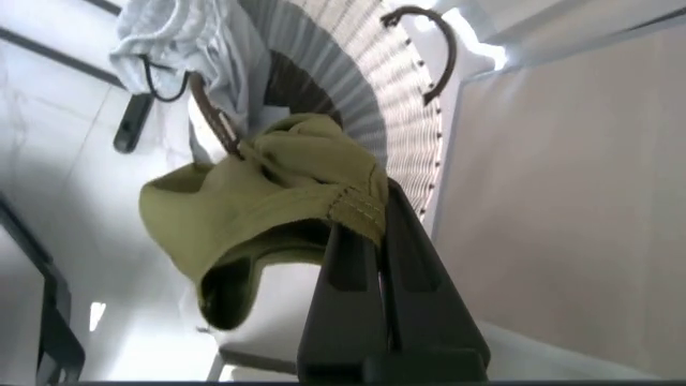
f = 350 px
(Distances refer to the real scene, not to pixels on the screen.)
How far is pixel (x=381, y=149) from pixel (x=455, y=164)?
approximately 56.1 centimeters
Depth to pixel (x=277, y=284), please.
approximately 90.7 centimeters
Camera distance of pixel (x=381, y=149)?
approximately 69.0 centimeters
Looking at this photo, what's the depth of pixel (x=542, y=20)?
approximately 111.1 centimeters
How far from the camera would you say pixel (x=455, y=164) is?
approximately 116.3 centimeters
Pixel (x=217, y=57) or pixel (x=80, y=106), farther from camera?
pixel (x=80, y=106)
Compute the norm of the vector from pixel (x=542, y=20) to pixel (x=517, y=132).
approximately 40.9 centimeters
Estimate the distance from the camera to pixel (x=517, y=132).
approximately 102.2 centimeters
